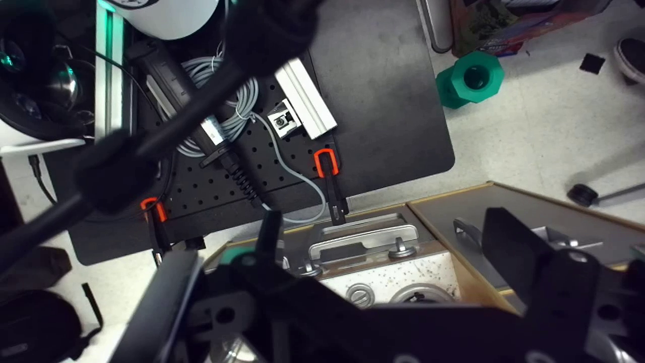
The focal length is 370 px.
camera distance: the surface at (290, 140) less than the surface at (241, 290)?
no
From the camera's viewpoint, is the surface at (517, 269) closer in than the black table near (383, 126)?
yes
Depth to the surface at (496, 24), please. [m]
0.839
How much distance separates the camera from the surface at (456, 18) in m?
1.049
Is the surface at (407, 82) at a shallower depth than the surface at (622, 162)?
yes
